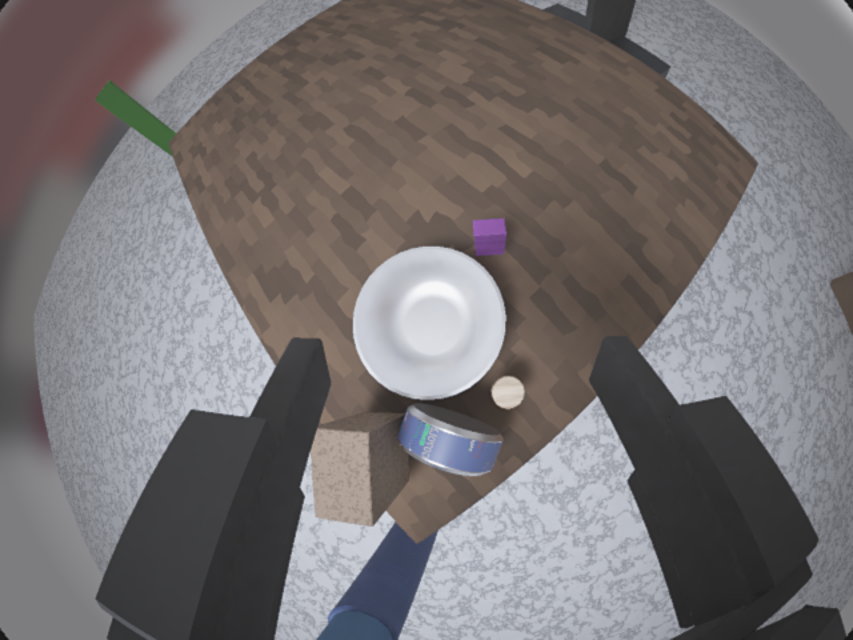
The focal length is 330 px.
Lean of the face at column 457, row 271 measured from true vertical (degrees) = 38°
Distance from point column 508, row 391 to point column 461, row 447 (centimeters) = 6.8 cm
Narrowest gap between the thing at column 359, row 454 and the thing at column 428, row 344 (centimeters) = 2.1 cm
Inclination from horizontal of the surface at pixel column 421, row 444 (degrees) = 24°
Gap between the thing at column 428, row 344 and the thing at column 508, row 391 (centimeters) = 1.2 cm
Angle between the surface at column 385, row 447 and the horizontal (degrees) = 90°
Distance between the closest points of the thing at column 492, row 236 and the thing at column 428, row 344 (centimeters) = 1.5 cm
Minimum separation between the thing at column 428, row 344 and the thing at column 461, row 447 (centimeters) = 0.4 cm
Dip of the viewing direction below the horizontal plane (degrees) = 76°
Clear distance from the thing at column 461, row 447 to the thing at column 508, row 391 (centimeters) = 2.1 cm
